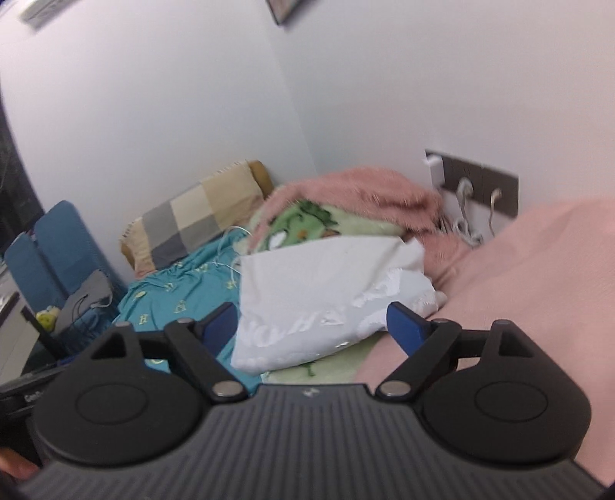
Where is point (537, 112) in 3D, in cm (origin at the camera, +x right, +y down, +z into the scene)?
(32.5, -18.3, 28.8)

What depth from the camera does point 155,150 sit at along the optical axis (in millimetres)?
1222

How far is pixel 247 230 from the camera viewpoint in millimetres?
1091

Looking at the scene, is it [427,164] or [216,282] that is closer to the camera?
[427,164]

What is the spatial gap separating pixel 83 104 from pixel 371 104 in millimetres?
1401

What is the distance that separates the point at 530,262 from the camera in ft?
0.693

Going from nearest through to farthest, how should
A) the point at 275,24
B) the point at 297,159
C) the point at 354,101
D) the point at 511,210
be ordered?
the point at 511,210, the point at 354,101, the point at 275,24, the point at 297,159

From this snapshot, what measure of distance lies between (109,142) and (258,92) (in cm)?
81.2

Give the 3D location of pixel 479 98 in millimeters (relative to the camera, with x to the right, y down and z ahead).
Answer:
(284, -238, 384)

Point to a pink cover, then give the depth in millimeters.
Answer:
(538, 277), 187 millimeters

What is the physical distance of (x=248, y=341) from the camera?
0.373m

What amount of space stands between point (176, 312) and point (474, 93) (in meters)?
0.964

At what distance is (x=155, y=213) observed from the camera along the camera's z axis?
1.187m

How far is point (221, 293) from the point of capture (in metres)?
0.845

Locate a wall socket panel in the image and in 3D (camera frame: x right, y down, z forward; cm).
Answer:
[476, 185], at (32.1, -10.4, 49.0)

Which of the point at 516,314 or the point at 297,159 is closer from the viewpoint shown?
the point at 516,314

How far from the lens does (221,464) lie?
3.4 cm

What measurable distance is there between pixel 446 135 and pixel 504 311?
439 millimetres

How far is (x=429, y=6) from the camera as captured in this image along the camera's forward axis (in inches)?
13.77
